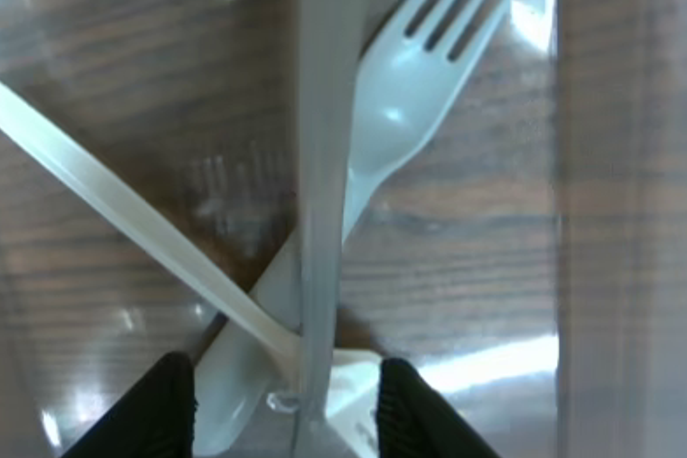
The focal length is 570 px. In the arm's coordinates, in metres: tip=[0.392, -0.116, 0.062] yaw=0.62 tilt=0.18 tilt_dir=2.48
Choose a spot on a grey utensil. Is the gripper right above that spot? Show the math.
Grey utensil: at (321, 123)
Spot straight below the gripper: (296, 238)
Error right in the image ~ 0.005 m
Error up in the image ~ 0.032 m
Image right, in the arm's axes = (cos(yaw), sin(yaw)) = (cos(0.62), sin(0.62)) = (0.814, 0.581)
Image up, in the arm's axes = (-sin(yaw), cos(yaw)) = (-0.581, 0.814)
Move = error right * image right + error up * image up = 0.005 * (0.814, 0.581) + 0.032 * (-0.581, 0.814) = (-0.015, 0.029) m
Goal = tip + move = (0.392, -0.116) + (-0.015, 0.029) = (0.377, -0.087) m
Distance to move = sqrt((-0.015)**2 + 0.029**2) = 0.033 m
Lined up (within 0.02 m)? 0.033 >= 0.02, so no
